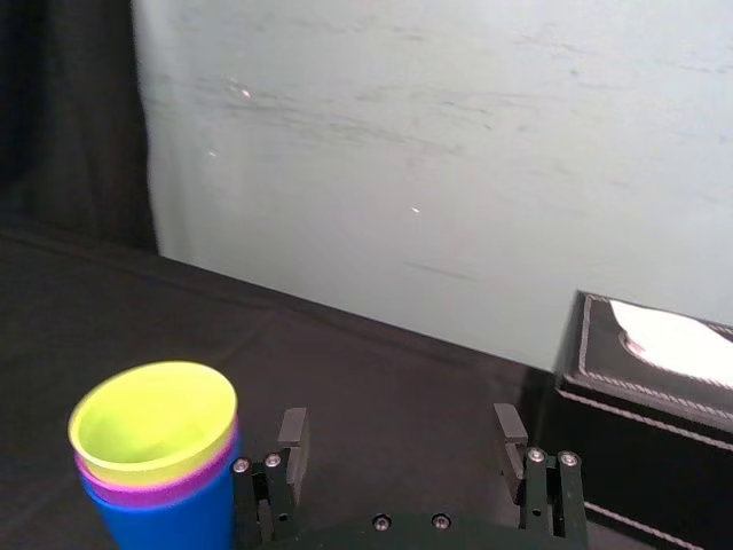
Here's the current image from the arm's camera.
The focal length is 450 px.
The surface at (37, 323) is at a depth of 42.1 centimetres.
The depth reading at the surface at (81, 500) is 26.4 centimetres.
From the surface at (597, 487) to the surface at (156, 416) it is 24.9 centimetres.
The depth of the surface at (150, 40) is 79.3 centimetres.
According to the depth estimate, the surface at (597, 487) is 26.4 centimetres from the camera.
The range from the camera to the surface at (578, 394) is 24.6 centimetres.
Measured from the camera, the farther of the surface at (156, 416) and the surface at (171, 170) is the surface at (171, 170).
